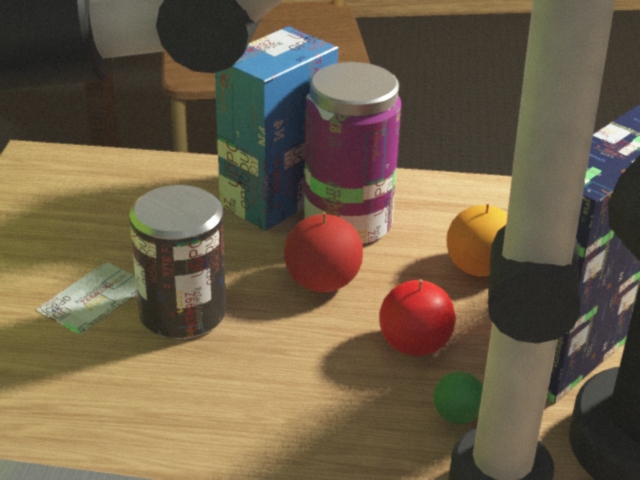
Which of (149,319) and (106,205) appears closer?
(149,319)

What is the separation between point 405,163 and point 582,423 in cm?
211.2

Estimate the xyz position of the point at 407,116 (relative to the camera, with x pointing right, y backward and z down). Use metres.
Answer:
(0.245, -3.091, -0.346)

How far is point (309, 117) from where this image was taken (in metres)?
0.973

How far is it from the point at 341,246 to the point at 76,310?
0.233 metres

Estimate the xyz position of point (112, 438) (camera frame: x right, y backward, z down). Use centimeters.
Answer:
(-15.5, -82.4, 14.8)

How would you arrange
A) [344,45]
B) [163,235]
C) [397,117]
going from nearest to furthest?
[163,235]
[397,117]
[344,45]

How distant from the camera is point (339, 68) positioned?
990mm

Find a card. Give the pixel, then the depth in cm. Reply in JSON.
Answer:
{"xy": [91, 298], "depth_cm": 95.7}

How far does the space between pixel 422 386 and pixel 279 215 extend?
25.4 centimetres

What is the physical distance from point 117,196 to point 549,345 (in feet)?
1.771

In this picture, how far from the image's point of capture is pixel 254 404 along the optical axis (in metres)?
0.857

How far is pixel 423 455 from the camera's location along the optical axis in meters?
0.817

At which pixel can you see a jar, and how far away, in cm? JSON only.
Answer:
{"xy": [352, 146], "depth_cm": 96.1}

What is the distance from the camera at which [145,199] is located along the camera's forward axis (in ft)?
2.914

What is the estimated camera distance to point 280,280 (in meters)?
0.985

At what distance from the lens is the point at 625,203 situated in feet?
2.365

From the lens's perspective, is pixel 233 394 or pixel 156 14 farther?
pixel 233 394

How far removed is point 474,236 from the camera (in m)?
0.960
